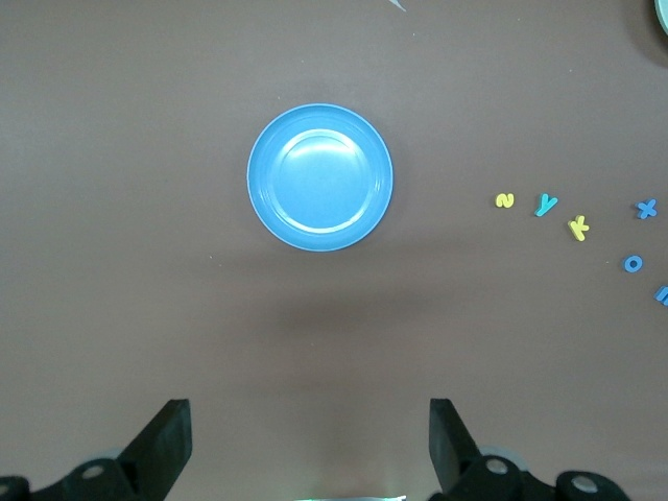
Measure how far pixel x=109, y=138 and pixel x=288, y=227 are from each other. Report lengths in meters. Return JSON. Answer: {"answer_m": 0.278}
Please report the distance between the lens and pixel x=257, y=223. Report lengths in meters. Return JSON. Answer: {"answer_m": 0.584}
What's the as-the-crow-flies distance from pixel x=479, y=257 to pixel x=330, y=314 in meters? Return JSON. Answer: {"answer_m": 0.236}
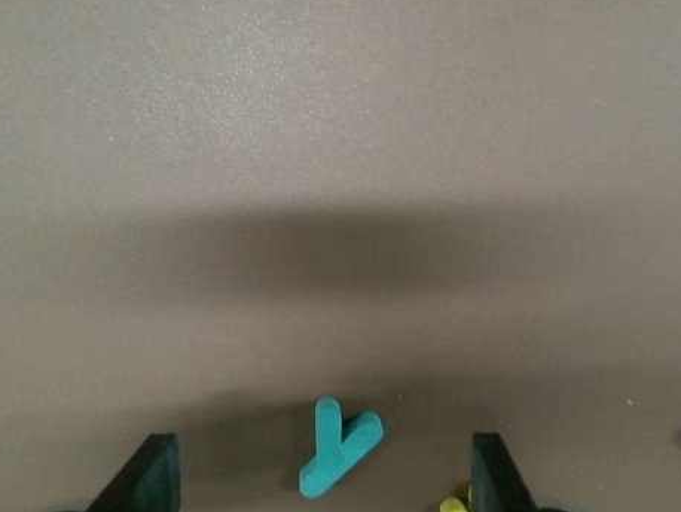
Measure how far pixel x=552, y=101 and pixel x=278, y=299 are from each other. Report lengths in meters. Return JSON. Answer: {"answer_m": 0.112}
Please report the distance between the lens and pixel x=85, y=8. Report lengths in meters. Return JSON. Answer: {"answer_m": 0.174}
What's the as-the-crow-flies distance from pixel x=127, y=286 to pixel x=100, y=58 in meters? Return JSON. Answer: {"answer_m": 0.072}
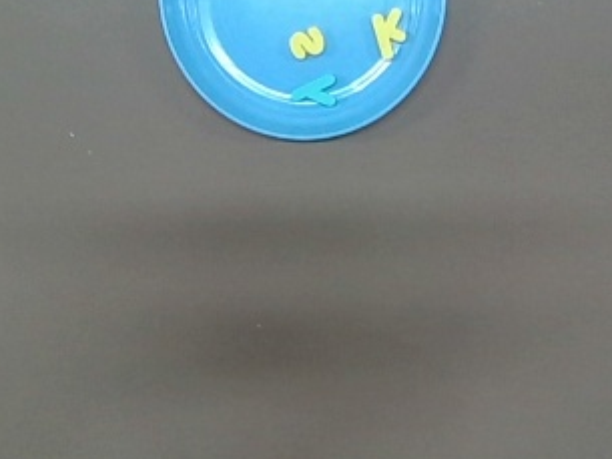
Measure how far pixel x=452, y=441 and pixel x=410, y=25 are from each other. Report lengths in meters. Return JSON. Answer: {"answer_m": 0.334}
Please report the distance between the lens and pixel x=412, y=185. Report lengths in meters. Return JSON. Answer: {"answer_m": 0.584}
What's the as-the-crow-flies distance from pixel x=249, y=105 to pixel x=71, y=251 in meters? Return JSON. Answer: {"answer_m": 0.181}
